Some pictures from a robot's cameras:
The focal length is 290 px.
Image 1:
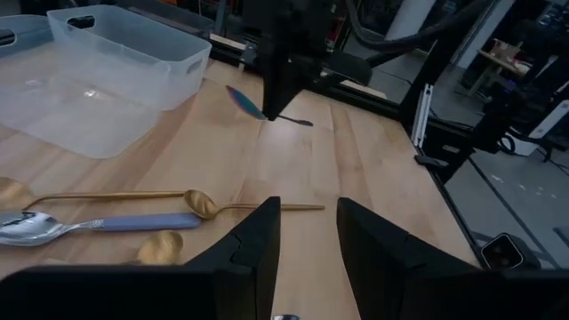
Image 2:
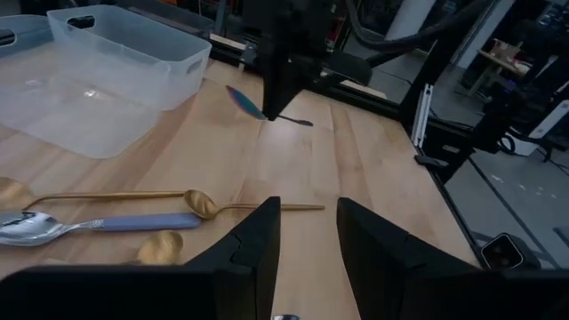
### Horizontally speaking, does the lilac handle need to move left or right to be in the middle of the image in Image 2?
right

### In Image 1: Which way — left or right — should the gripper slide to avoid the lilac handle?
right

